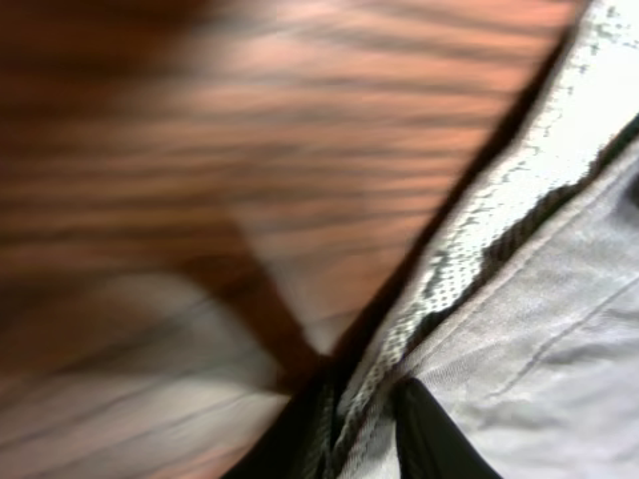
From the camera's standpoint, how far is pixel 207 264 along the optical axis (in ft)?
0.216

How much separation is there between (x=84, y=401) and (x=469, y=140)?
0.076 m

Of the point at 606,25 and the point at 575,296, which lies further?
the point at 575,296

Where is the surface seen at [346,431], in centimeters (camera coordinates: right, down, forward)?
(0.6, 4.2, 9.4)

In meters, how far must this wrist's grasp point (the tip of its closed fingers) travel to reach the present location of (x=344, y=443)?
0.012

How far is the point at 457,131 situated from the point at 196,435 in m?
0.079

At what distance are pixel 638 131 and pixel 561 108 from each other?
2.4 cm

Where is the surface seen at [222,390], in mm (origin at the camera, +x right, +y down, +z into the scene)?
(-18, 29, 85)

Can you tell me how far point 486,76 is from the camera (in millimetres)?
60

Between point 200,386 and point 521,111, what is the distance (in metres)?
0.074

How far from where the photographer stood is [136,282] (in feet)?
0.211

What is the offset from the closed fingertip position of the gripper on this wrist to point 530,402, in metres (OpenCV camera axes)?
(0.055, 0.016, 0.031)

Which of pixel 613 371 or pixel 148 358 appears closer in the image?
pixel 148 358

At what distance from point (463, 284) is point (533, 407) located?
7.0 cm

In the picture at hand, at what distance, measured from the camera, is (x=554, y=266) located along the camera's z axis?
0.302ft

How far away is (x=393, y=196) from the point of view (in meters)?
0.069

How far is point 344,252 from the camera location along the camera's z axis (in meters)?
0.073

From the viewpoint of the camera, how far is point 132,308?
6.7cm

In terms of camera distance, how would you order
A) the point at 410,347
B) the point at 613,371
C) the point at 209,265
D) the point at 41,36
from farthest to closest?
the point at 613,371 → the point at 410,347 → the point at 209,265 → the point at 41,36

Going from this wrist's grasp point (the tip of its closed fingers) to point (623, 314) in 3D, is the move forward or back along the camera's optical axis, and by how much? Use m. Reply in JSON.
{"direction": "forward", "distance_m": 0.021}

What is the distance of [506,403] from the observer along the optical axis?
12.0 centimetres

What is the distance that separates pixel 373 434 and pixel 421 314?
0.033 m

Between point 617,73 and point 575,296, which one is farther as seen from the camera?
point 575,296

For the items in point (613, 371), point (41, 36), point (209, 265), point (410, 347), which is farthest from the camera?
point (613, 371)

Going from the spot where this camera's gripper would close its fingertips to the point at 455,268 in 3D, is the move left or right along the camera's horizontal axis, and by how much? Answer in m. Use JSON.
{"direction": "right", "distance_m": 0.018}

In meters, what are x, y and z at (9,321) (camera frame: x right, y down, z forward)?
(-0.041, 0.011, 0.062)

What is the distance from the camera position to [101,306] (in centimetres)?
6.5
